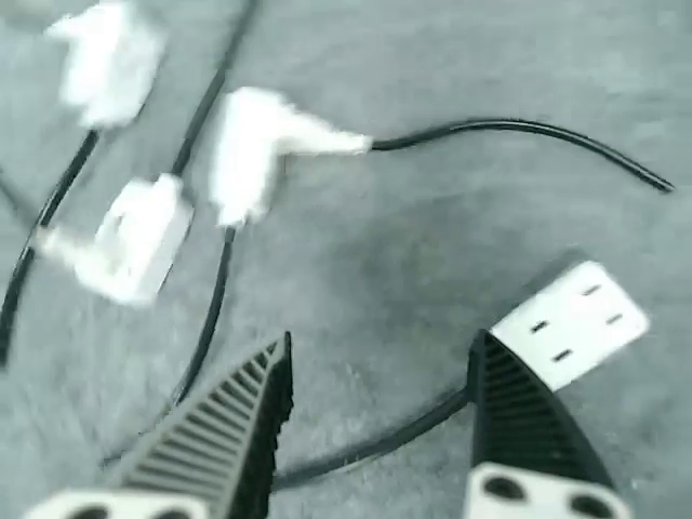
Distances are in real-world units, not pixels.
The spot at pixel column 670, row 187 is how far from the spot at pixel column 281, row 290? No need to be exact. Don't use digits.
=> six inches
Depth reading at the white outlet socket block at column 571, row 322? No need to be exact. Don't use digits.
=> seven inches
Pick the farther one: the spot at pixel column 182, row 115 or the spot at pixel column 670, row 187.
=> the spot at pixel column 182, row 115
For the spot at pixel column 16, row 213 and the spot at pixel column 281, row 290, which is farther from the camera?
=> the spot at pixel column 16, row 213
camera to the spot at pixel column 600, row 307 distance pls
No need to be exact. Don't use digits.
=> seven inches
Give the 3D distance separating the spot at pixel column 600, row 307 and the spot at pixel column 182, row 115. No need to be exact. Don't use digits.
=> eight inches
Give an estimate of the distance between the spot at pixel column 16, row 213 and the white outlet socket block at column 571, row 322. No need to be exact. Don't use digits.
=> ten inches
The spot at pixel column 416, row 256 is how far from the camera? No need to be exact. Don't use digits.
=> eight inches
